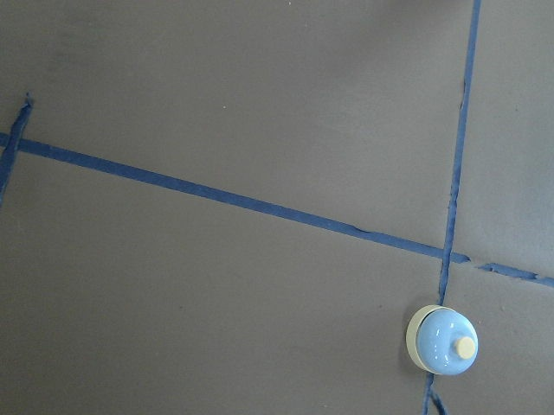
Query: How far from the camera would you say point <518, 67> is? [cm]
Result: 47.4 centimeters
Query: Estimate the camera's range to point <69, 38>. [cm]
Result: 32.1 centimeters
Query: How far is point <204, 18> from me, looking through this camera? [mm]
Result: 358 millimeters
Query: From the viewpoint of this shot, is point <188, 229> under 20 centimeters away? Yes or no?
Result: No
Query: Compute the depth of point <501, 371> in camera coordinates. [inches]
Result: 16.7 inches
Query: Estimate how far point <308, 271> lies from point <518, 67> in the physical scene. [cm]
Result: 35.7 centimeters
